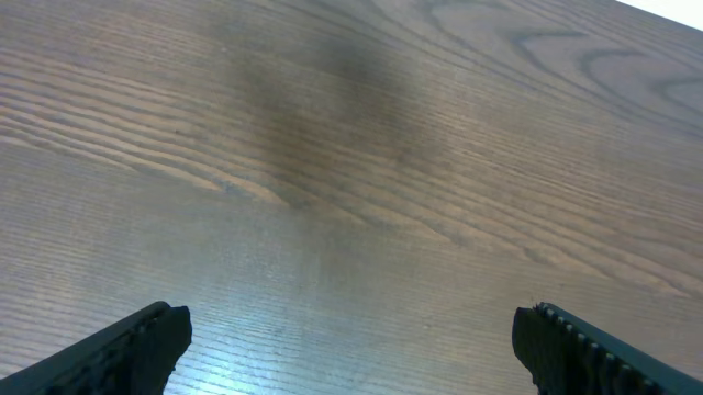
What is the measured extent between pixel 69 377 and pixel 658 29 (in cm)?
64.0

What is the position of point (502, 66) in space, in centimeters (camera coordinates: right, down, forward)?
(16.7, -14.9, 40.0)

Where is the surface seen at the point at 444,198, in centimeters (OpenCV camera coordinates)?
(9.0, 0.0, 35.8)

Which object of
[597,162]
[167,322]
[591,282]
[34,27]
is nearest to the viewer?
[167,322]

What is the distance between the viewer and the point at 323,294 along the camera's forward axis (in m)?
0.320

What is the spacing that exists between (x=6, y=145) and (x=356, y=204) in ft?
0.981

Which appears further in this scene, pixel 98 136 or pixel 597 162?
pixel 597 162

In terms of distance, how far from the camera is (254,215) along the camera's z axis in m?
0.321

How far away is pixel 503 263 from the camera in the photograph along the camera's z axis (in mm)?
358

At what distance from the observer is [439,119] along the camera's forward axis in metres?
0.373

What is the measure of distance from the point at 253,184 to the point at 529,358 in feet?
0.903

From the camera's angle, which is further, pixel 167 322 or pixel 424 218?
pixel 424 218

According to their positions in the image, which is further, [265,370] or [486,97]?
[486,97]

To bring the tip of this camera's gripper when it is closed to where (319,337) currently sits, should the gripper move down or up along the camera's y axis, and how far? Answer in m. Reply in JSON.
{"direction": "down", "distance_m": 0.089}

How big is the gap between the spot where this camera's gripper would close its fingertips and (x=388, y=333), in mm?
248

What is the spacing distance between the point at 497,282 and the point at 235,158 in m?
0.279

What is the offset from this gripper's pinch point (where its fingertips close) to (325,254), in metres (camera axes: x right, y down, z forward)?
(-0.025, 0.017, 0.231)

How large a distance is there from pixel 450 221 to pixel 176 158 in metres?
0.264

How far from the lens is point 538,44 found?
0.415 m

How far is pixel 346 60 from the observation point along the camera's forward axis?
36.5cm

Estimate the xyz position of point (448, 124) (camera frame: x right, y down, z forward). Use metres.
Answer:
(0.099, -0.077, 0.374)

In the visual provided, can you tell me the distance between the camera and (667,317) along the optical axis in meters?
0.382

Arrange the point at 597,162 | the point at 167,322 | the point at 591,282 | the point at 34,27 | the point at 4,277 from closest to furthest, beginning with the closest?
the point at 167,322, the point at 4,277, the point at 34,27, the point at 591,282, the point at 597,162

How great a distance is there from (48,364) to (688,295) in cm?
54.3

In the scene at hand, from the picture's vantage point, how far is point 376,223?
13.41 inches

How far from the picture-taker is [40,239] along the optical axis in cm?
28.6

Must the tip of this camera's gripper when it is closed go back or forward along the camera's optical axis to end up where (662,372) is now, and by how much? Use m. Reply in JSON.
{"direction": "back", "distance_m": 0.035}
